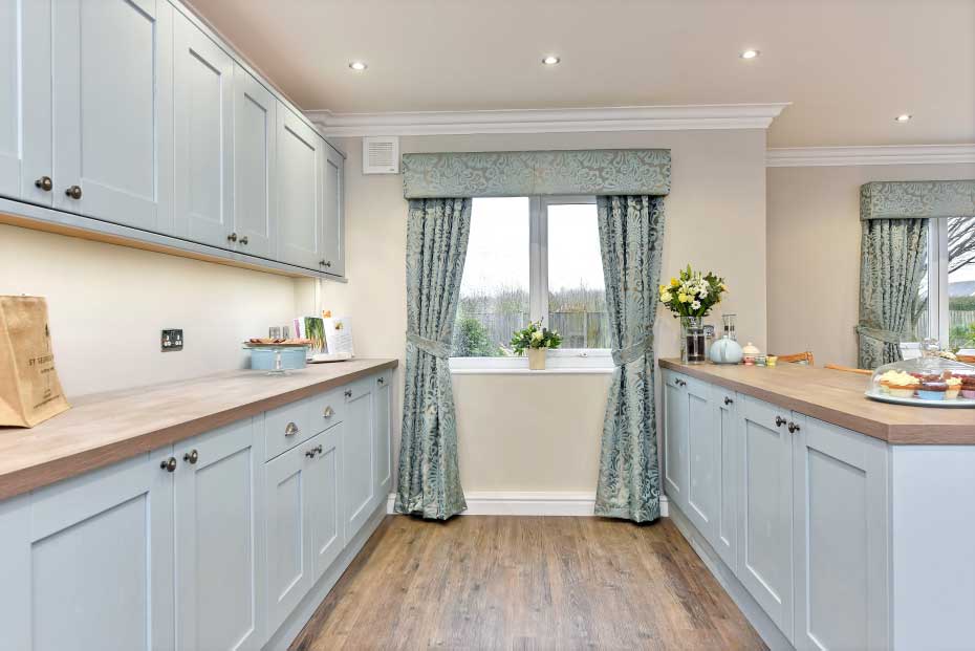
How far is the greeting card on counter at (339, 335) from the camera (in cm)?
309.8
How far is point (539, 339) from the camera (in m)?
3.31
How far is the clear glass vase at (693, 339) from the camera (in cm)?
298.6
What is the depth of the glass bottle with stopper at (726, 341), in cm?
287.3
